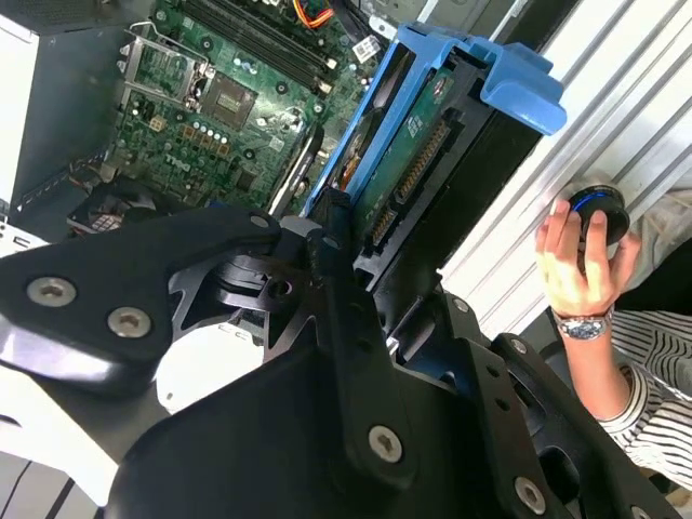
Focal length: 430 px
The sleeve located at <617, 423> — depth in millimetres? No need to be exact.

The sleeve located at <617, 423> sits about 611 millimeters away.

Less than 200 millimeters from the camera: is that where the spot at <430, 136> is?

Yes

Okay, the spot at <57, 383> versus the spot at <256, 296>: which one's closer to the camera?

Looks like the spot at <57, 383>.

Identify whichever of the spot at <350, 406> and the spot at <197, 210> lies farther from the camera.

The spot at <197, 210> is further.

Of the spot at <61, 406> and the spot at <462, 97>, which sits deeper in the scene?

The spot at <462, 97> is the farther one.

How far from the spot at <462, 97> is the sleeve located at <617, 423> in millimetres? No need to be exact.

It comes to 683 millimeters.

